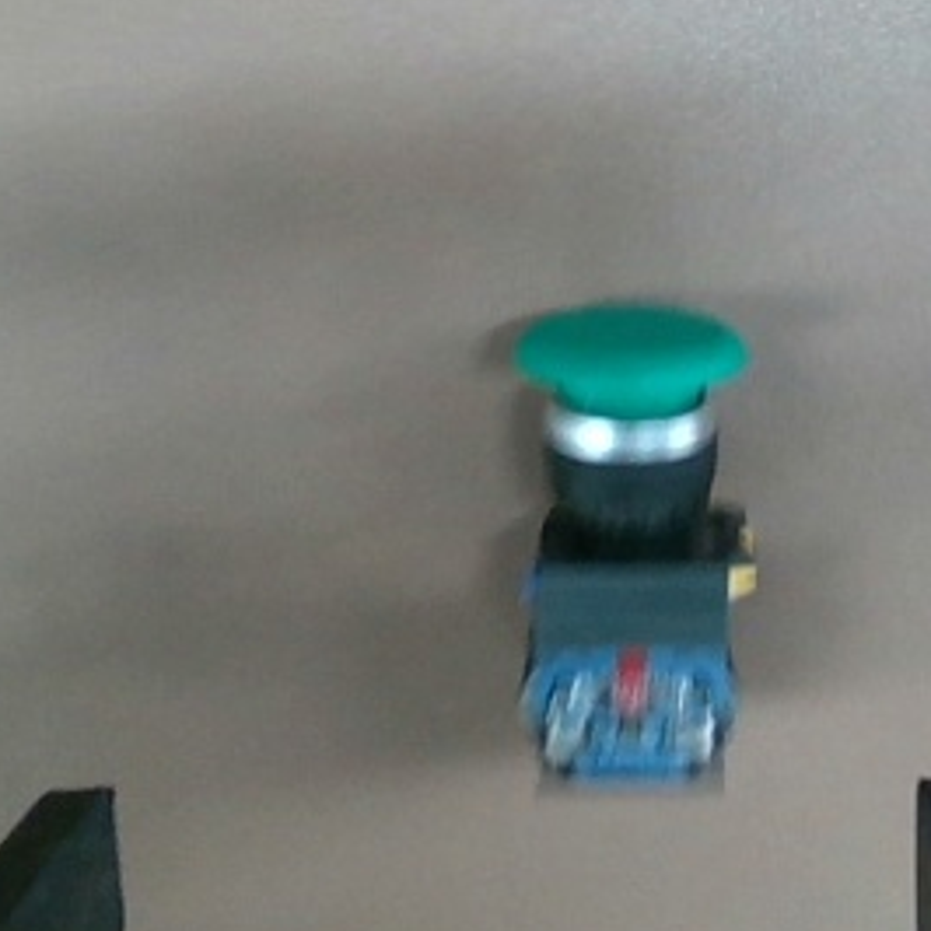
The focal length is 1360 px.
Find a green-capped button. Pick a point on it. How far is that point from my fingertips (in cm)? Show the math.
Where the fingertips would meet: pixel (517, 806), depth ≈ 16.4 cm
Green-capped button: pixel (610, 358), depth ≈ 21.6 cm
Ahead = object depth - fingertip depth = 21.6 - 16.4 = 5.2 cm
Right of the fingertips ≈ 1.1 cm
Down from the fingertips ≈ -5.3 cm
Distance = sqrt(ahead^2 + right^2 + down^2) = sqrt(5.2^2 + 1.1^2 + (-5.3)^2) = 7.5 cm
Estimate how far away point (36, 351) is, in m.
0.242
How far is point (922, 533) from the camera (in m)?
0.249
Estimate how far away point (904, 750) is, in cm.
25.7
